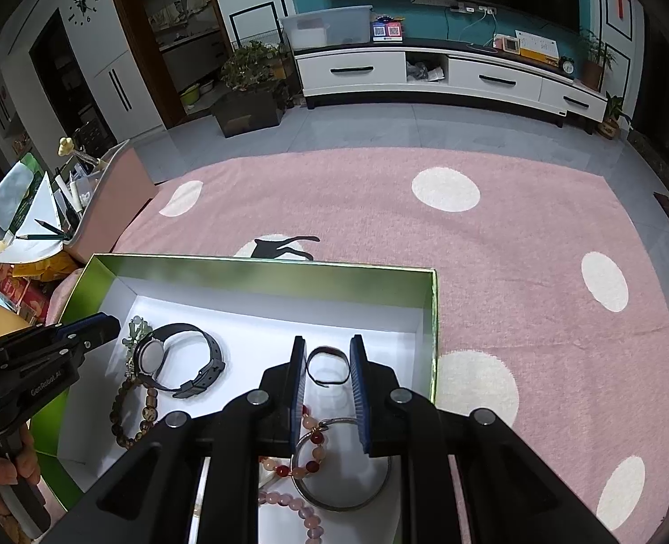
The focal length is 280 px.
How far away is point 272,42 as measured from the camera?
50.36 inches

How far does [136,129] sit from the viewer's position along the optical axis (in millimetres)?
1929

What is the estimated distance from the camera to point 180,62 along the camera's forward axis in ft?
6.163

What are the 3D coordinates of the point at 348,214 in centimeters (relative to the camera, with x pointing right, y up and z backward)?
(1.3, 5.4, -25.4)

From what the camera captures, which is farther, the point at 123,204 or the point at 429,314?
the point at 123,204

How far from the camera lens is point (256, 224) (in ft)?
0.875

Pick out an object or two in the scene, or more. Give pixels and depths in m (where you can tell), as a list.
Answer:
- green box (432, 323): 0.106 m
- metal bangle (347, 497)
- red-and-peach bead bracelet (309, 452)

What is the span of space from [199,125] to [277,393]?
2325mm

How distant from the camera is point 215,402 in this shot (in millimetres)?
167

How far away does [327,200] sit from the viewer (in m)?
0.270

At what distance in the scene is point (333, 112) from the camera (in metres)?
1.402

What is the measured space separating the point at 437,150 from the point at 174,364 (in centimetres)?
35.6

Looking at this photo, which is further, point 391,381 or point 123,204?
point 123,204

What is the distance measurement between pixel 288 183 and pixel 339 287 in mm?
192

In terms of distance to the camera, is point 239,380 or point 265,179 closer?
point 239,380

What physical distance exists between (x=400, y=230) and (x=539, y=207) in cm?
16.2

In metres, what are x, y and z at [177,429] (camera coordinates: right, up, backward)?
(-0.044, -0.045, -0.059)

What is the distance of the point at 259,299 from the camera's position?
0.174 metres
